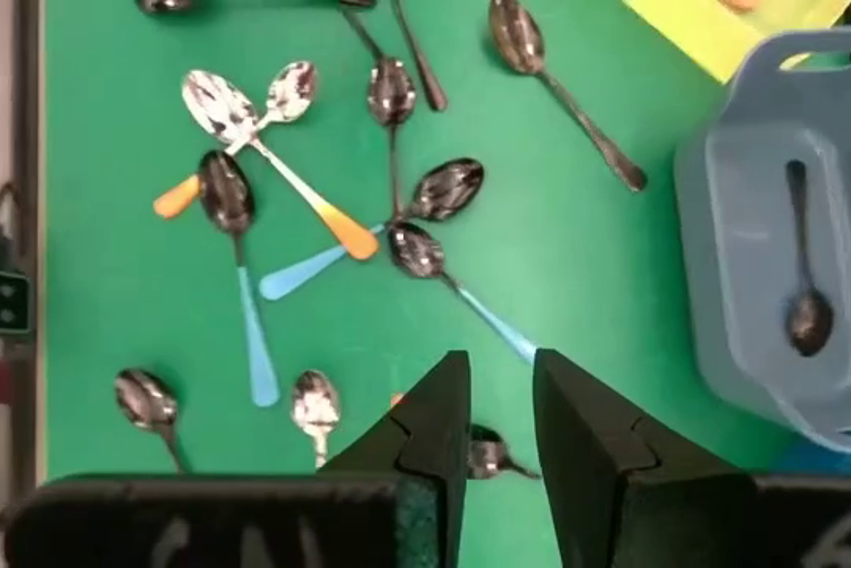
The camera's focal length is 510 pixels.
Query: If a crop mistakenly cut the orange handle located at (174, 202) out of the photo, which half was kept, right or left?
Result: right
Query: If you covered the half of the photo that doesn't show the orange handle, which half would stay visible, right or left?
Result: left
